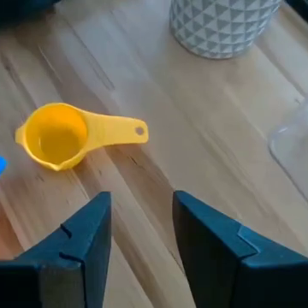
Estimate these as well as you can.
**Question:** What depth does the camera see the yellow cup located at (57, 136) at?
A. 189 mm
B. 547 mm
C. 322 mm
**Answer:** C

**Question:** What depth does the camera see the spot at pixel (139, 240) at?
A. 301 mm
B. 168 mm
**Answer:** A

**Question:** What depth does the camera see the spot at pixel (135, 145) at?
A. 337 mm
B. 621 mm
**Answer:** A

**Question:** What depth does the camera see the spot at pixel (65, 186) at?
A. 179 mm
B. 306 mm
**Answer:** B

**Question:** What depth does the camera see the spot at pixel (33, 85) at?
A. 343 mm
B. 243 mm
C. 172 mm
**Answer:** A

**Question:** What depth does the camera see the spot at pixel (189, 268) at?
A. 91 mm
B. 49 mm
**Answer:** A

